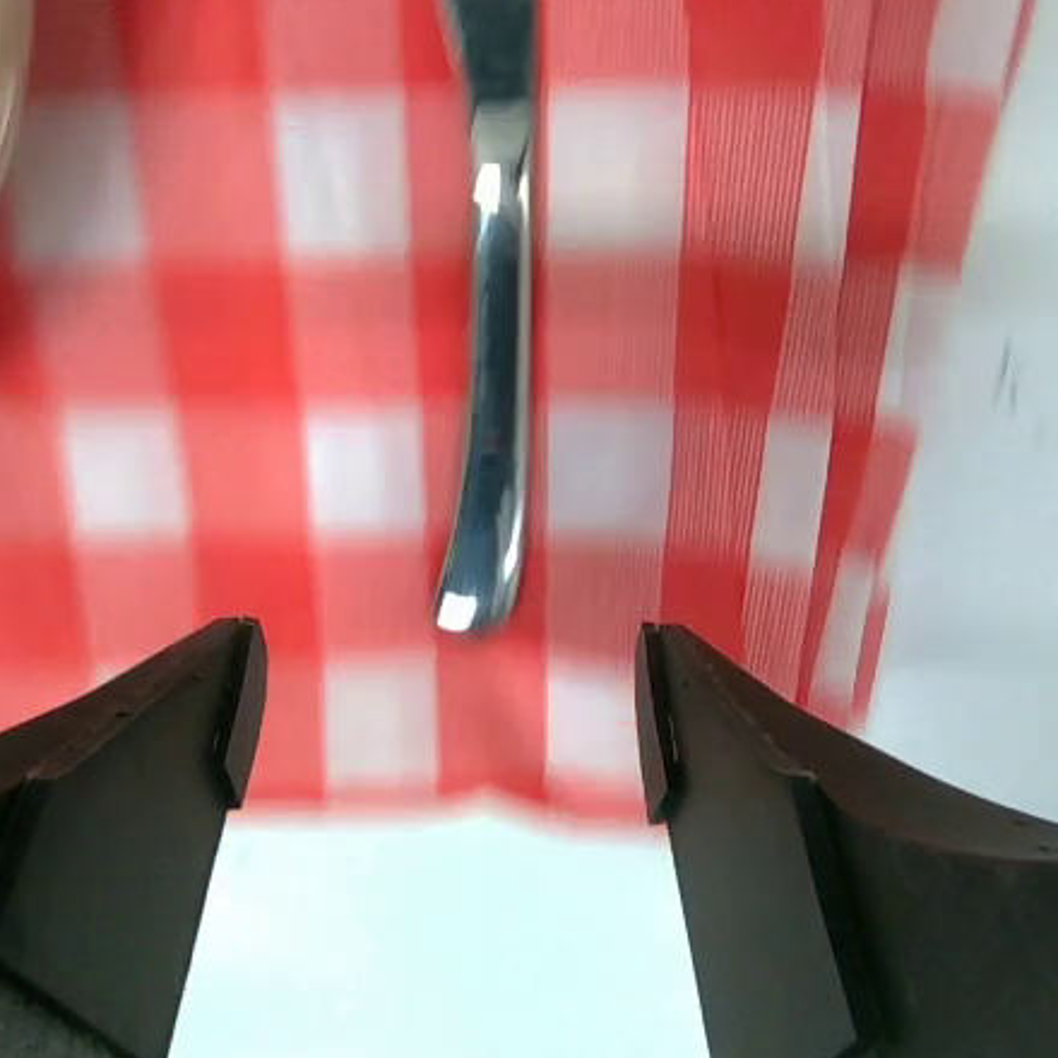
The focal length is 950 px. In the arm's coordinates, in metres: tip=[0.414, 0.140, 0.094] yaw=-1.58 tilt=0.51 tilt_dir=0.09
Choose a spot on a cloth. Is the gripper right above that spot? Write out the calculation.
Cloth: pixel (181, 402)
Going straight down, the gripper lands at: (476, 505)
Gap right in the image ≈ -0.065 m
Gap up in the image ≈ 0.021 m
Image right, in the arm's axes = (cos(yaw), sin(yaw)) = (cos(-1.58), sin(-1.58)) = (-0.009, -1.000)
Image up, in the arm's axes = (-sin(yaw), cos(yaw)) = (1.000, -0.009)
Move = gap right × image right + gap up × image up = -0.065 × (-0.009, -1.000) + 0.021 × (1.000, -0.009) = (0.022, 0.065) m
Goal = tip + move = (0.414, 0.140) + (0.022, 0.065) = (0.436, 0.205) m
Length of the move = √(0.022² + 0.065²) = 0.069 m
Lined up (within 0.02 m)? 0.069 ≥ 0.02, so no
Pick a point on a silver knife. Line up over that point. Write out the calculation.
Silver knife: pixel (496, 503)
Going straight down, the gripper lands at: (476, 505)
Gap right in the image ≈ 0.005 m
Gap up in the image ≈ 0.001 m
Image right, in the arm's axes = (cos(yaw), sin(yaw)) = (cos(-1.58), sin(-1.58)) = (-0.009, -1.000)
Image up, in the arm's axes = (-sin(yaw), cos(yaw)) = (1.000, -0.009)
Move = gap right × image right + gap up × image up = 0.005 × (-0.009, -1.000) + 0.001 × (1.000, -0.009) = (0.001, -0.005) m
Goal = tip + move = (0.414, 0.140) + (0.001, -0.005) = (0.415, 0.135) m
Length of the move = √(0.001² + (-0.005)²) = 0.005 m
Lined up before moving (within 0.02 m)? 0.005 < 0.02, so yes
